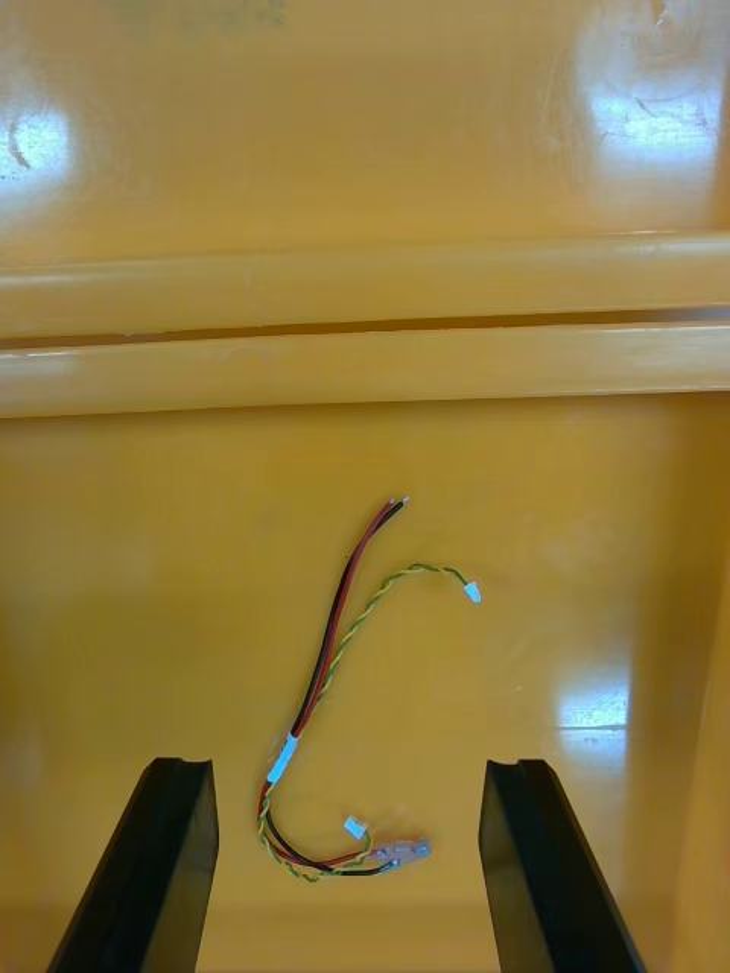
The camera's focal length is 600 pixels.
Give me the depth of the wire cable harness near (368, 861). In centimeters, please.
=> Estimated at 25.2 centimeters.
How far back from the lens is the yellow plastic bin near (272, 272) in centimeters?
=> Estimated at 12.4 centimeters.
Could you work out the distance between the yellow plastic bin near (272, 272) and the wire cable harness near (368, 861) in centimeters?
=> Estimated: 24.1 centimeters.
